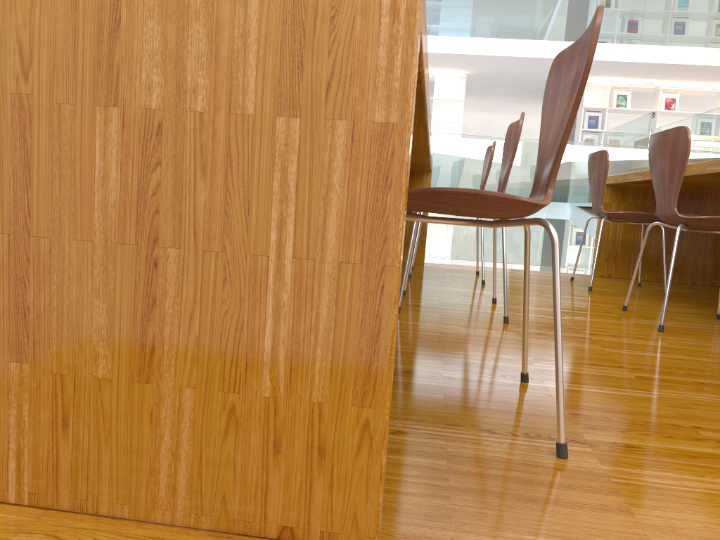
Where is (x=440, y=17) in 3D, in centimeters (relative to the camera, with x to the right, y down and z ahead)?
(107, -335, 829)

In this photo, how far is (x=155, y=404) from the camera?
2.23ft

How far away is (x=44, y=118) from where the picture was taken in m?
0.66

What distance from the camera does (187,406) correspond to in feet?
2.22

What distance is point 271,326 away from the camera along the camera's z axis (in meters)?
0.66

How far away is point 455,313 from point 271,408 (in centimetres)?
156

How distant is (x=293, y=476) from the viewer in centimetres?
67

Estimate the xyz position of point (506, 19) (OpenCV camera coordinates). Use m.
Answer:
(1.93, -3.29, 8.19)

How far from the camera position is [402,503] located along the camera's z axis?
0.78 metres

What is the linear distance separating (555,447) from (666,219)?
1.58 m

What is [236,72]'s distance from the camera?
63 centimetres

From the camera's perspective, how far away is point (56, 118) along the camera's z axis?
66 centimetres

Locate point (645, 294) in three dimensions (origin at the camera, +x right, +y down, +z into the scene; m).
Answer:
(1.41, 0.12, 3.08)

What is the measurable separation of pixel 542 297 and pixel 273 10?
7.57 ft

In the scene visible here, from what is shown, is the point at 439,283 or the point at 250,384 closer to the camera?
the point at 250,384

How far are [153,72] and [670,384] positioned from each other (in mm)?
1312

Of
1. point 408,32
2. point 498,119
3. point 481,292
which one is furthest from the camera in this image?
point 498,119

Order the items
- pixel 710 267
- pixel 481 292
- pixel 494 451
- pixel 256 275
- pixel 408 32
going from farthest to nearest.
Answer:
pixel 710 267, pixel 481 292, pixel 494 451, pixel 256 275, pixel 408 32

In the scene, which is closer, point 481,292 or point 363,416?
point 363,416

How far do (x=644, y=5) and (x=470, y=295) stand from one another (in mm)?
7141

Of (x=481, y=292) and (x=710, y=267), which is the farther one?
(x=710, y=267)

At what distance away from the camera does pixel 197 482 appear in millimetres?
685

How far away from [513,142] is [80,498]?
187 centimetres
